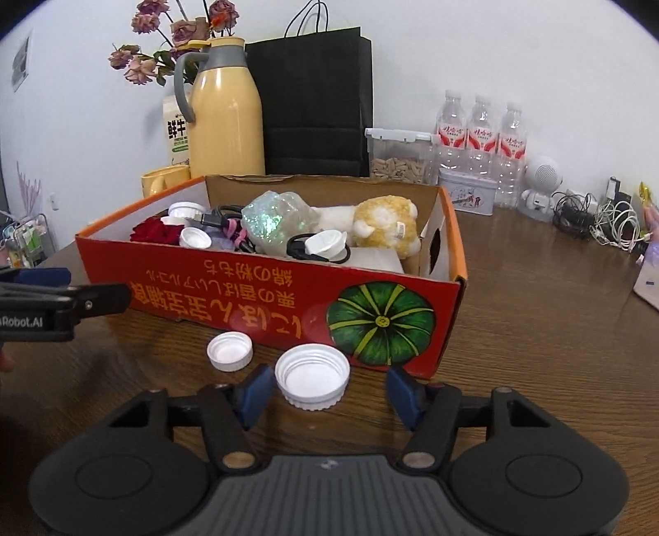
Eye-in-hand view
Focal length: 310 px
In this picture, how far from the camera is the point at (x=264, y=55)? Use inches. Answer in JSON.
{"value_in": 18.1}

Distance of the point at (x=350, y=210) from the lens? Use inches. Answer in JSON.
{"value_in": 11.6}

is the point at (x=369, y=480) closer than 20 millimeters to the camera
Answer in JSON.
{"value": false}

